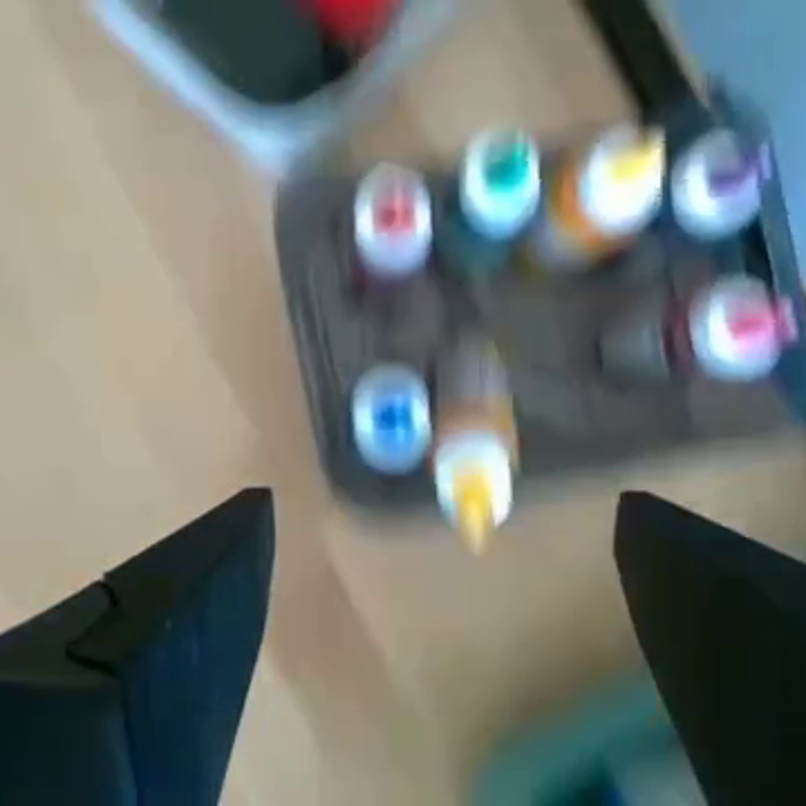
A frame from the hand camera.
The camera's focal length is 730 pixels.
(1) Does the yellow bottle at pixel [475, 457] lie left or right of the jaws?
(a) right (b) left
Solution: a
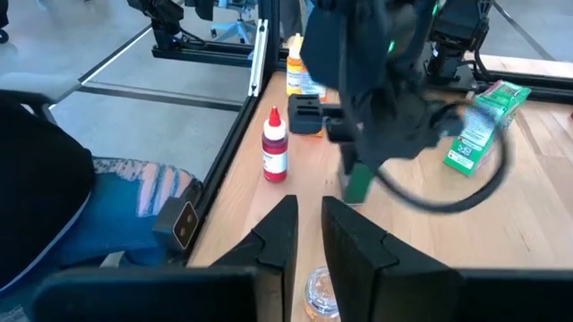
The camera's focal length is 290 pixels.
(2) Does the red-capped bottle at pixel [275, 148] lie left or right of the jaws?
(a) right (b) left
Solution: b
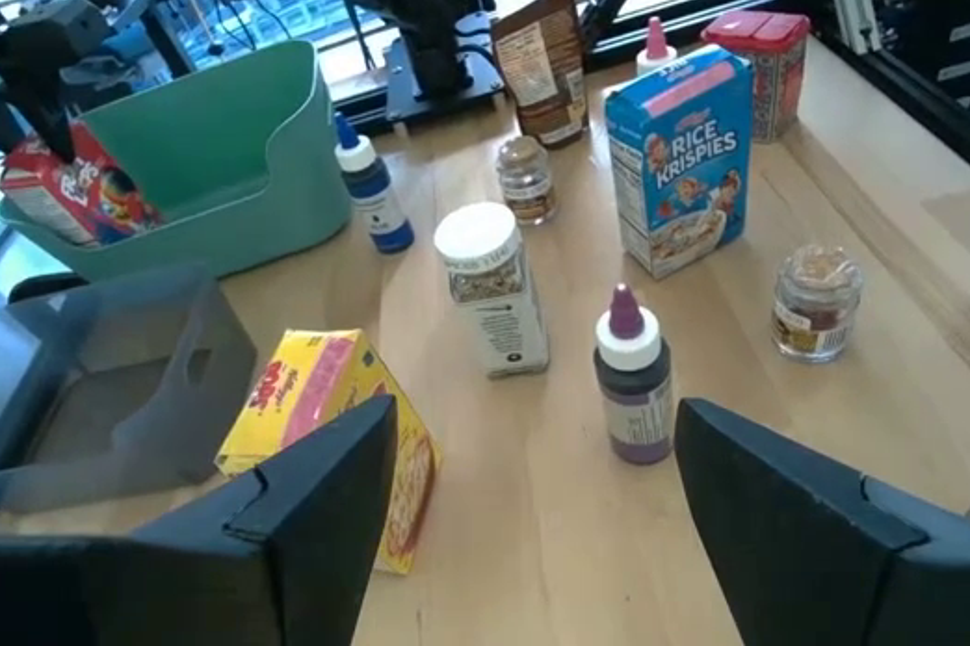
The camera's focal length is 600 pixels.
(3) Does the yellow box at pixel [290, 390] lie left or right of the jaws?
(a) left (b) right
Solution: a
